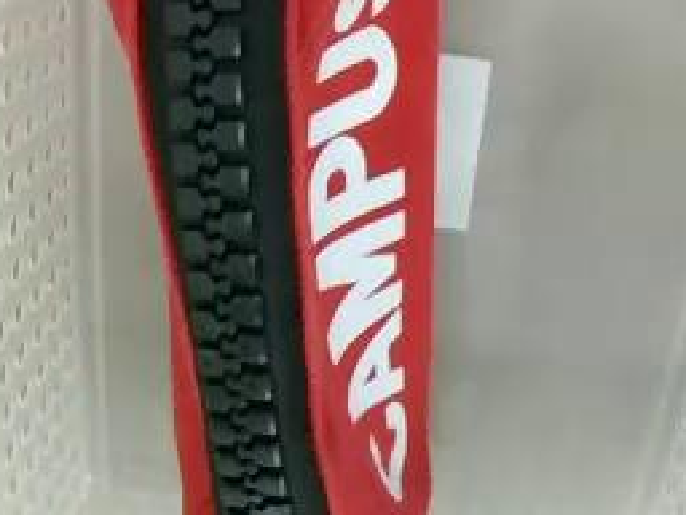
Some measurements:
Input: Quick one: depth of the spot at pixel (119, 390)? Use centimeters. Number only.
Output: 30.6
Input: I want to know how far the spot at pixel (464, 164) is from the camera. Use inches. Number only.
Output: 10.8
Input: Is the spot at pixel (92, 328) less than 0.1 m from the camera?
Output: No
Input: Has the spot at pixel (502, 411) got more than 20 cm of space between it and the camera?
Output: Yes
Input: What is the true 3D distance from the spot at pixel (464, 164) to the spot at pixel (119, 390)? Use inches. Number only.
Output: 5.1
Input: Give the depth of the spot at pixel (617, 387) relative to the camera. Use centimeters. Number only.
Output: 29.8
